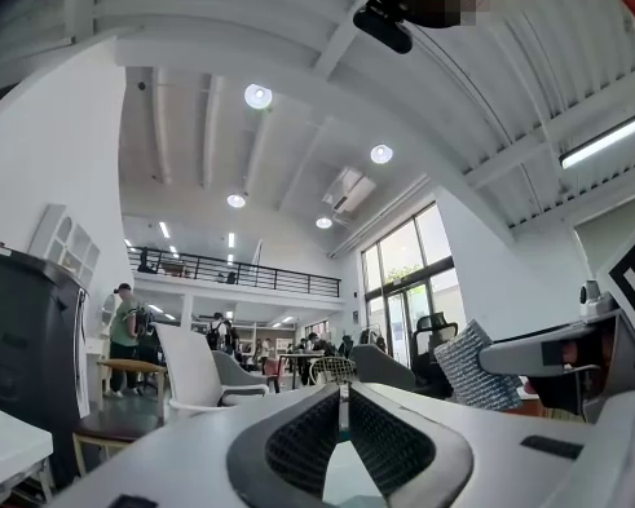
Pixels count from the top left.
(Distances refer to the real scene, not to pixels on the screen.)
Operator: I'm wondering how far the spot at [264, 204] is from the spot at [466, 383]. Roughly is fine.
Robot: Approximately 6.3 m.
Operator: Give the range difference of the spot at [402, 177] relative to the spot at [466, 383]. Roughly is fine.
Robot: Approximately 4.2 m.
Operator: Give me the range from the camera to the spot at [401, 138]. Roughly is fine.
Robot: Approximately 1.4 m.
